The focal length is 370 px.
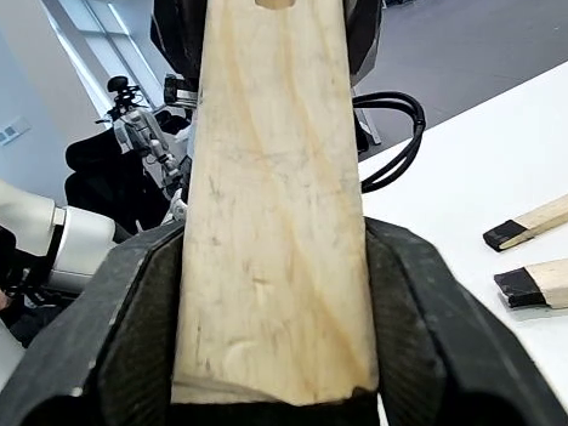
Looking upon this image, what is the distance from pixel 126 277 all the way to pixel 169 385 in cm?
2.4

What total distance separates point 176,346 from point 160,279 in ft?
0.049

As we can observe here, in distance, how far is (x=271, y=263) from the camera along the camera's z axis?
0.249 ft

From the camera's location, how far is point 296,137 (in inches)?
3.40

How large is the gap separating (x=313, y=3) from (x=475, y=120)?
2.052 ft

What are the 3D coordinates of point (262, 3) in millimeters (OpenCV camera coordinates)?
(-6, -59, 103)

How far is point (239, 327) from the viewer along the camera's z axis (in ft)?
0.236

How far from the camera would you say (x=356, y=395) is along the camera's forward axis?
6.9 cm

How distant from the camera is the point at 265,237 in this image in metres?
0.078

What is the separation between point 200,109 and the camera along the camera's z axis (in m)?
0.090

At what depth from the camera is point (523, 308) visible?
0.305 m

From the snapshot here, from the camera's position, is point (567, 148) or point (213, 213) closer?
point (213, 213)

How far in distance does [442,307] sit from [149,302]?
49 mm

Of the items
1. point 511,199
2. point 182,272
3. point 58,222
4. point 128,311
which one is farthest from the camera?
point 511,199

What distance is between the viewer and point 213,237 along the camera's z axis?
0.078 m

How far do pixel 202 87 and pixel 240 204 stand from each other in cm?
3.4

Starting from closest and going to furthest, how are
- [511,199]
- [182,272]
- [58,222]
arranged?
1. [182,272]
2. [58,222]
3. [511,199]

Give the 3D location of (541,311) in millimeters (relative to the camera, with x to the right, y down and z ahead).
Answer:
(203, 77, 295)

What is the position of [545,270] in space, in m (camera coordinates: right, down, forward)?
(0.207, 0.045, 0.298)

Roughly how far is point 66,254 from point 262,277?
11.13 inches

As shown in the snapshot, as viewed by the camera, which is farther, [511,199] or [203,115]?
[511,199]

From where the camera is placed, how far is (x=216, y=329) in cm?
7.2

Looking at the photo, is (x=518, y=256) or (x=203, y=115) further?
(x=518, y=256)
